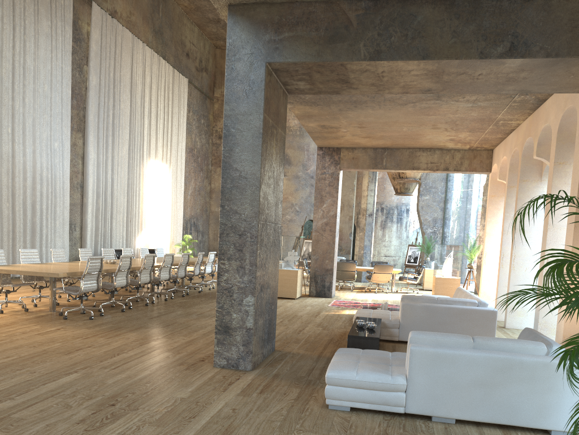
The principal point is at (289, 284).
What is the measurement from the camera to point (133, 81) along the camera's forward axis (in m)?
18.5

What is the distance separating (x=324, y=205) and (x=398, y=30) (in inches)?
313

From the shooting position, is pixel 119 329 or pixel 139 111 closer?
pixel 119 329

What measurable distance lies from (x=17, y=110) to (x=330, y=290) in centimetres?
948

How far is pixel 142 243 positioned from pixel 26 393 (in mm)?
16438

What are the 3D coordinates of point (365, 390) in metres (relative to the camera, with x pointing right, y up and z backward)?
(0.65, -0.90, -4.25)

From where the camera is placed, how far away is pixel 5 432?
11.4 ft

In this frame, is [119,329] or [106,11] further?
[106,11]

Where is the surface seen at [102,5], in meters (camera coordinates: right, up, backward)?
(-6.26, 9.32, -16.61)

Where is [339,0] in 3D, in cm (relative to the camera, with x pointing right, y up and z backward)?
(50, 283, -496)

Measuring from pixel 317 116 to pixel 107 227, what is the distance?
10.5 metres

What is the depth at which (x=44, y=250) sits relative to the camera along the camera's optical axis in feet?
47.5

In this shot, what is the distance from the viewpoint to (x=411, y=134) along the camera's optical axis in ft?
35.2

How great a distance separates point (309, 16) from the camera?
5030 mm

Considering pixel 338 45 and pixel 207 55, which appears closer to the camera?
pixel 338 45

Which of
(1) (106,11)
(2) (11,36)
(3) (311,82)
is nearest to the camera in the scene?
(3) (311,82)

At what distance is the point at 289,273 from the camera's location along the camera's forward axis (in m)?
12.2

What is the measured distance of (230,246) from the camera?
17.7 ft

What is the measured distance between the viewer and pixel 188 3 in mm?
21850

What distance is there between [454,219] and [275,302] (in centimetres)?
4833

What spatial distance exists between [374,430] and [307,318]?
218 inches

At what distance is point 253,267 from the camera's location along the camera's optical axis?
5.35m

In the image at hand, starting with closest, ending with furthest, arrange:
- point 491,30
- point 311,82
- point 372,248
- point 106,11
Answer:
point 491,30
point 311,82
point 106,11
point 372,248
